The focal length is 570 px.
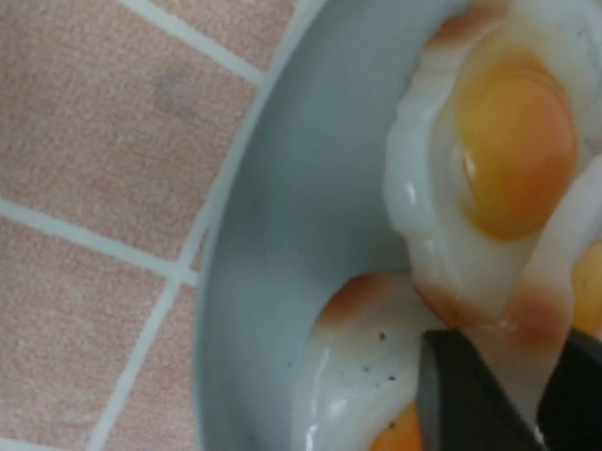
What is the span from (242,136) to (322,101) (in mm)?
18

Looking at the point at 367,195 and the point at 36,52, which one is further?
the point at 367,195

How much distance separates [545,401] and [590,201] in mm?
41

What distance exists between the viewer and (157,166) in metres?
0.108

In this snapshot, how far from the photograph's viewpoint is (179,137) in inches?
4.28

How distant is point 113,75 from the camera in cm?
10.1

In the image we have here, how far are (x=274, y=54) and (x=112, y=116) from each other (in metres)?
0.034

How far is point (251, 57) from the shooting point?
0.369 ft

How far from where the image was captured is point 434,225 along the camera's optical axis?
0.117 metres

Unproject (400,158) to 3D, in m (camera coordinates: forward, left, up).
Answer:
(0.119, -0.020, 0.014)

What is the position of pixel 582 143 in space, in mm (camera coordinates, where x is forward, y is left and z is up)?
(131, -63, 18)

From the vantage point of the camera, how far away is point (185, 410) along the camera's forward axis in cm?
11.9

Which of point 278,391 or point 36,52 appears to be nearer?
point 36,52

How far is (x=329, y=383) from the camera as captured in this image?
123mm

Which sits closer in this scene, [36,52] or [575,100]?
[36,52]

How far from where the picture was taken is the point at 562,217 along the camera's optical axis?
11.9cm

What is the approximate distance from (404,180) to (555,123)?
3.5cm

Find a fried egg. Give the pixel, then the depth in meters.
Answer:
(489, 156), 0.120 meters
